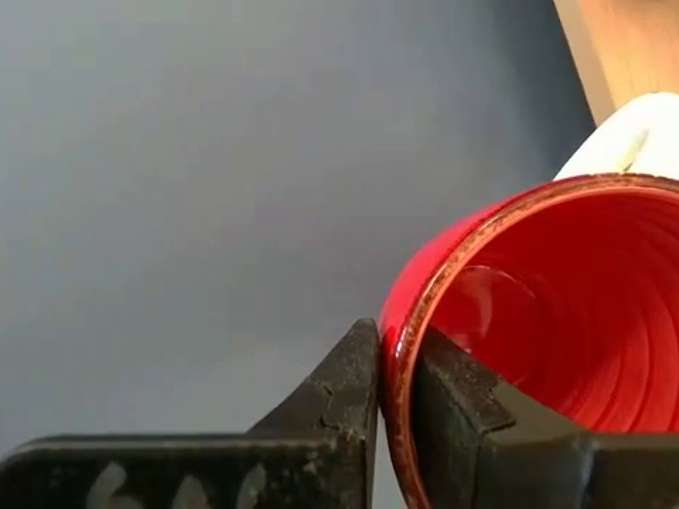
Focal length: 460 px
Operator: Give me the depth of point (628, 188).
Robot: About 0.082 metres.
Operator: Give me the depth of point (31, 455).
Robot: About 0.035 metres.
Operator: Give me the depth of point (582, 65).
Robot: About 0.163 metres.
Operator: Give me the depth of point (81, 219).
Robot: About 0.178 metres.
